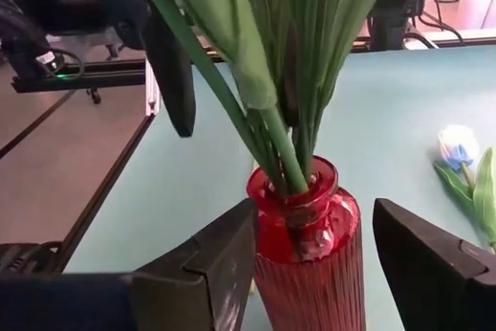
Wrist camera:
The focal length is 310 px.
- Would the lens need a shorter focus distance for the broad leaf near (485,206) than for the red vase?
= no
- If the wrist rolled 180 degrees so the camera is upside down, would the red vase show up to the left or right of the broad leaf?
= right
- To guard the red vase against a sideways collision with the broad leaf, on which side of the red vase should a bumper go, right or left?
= right
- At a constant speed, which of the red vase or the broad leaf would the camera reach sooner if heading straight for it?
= the red vase
